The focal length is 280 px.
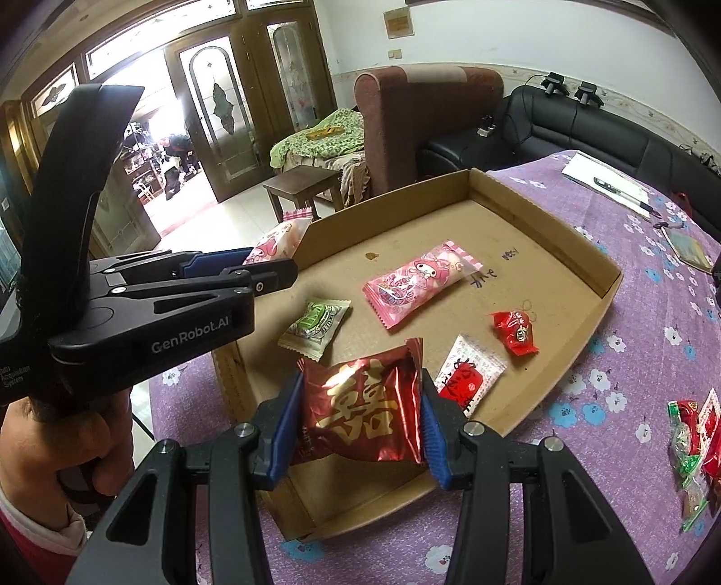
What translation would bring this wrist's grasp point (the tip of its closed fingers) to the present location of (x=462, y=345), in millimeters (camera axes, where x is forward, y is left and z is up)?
(33, -63, 10)

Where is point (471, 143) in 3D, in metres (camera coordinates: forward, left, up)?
(1.090, -0.540, 0.764)

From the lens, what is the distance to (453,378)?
0.15 metres

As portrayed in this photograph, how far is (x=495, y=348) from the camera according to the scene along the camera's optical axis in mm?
170

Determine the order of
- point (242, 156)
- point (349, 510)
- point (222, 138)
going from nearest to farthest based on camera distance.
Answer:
point (349, 510), point (222, 138), point (242, 156)

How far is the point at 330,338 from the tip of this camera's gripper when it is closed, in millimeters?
59

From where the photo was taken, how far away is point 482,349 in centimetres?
16.4

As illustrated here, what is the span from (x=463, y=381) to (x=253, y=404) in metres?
0.13

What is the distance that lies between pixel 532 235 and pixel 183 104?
2990 mm

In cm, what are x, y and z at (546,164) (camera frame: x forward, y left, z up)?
(37.4, -34.5, 25.5)

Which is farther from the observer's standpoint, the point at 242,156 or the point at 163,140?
the point at 163,140

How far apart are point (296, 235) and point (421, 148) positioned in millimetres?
1289

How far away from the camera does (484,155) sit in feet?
3.52

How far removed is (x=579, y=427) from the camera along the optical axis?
124mm

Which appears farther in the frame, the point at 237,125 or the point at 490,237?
the point at 237,125

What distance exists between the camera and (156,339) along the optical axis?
0.07m

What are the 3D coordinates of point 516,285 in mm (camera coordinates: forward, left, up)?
(203, -131, 14)

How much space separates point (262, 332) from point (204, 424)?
86 millimetres

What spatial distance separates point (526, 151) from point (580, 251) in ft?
4.40

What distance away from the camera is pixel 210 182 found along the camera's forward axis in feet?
7.77

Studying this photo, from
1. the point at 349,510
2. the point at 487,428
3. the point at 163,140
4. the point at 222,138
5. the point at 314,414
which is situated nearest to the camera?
the point at 487,428

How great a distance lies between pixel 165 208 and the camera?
2.97 metres

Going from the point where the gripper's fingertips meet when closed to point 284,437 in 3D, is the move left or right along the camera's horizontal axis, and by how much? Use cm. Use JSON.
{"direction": "left", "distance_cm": 2.4}

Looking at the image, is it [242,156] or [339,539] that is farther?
[242,156]

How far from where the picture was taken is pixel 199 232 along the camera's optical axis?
7.022 feet

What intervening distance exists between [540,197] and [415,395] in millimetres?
343

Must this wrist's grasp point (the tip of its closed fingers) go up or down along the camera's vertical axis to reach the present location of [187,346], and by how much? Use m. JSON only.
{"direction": "up", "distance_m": 0.022}
